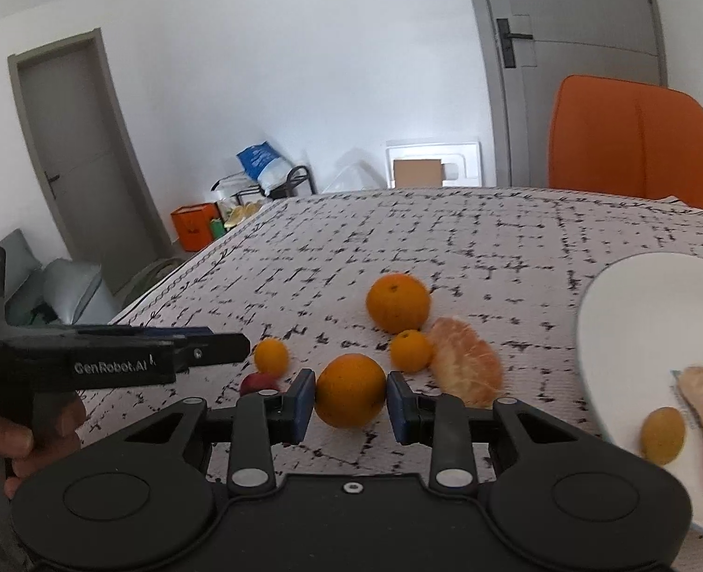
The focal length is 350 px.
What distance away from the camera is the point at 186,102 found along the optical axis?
1895 millimetres

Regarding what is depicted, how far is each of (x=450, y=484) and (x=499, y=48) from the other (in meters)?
1.63

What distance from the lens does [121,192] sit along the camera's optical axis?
2159 millimetres

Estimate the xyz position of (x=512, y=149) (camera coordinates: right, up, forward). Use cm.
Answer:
(72.6, 62.1, 137.8)

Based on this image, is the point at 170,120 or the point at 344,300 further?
the point at 170,120

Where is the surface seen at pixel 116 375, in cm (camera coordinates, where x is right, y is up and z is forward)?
(-10.6, -4.0, 12.7)

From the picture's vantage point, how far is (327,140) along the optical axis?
1751 mm

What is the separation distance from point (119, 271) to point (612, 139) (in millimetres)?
2876

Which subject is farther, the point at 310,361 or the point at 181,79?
the point at 181,79

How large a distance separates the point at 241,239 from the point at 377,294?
11.16 inches

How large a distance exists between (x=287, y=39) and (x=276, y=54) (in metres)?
0.11

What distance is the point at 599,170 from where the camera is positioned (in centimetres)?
49.5

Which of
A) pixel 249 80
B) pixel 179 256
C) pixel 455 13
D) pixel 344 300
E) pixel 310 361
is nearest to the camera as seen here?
pixel 310 361

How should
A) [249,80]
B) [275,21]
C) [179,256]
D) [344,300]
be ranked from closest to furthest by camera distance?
1. [344,300]
2. [275,21]
3. [249,80]
4. [179,256]

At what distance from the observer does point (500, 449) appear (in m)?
0.07

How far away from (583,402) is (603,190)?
54.7 cm

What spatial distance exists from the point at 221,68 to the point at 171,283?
1.92 metres

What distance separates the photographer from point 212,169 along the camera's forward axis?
2137 millimetres

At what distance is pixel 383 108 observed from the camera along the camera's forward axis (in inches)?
60.61

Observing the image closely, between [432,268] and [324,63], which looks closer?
[432,268]

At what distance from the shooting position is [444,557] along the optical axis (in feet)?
0.12

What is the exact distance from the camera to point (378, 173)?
1.75m

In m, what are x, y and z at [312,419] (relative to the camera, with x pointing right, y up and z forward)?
(-0.023, -0.076, 0.188)
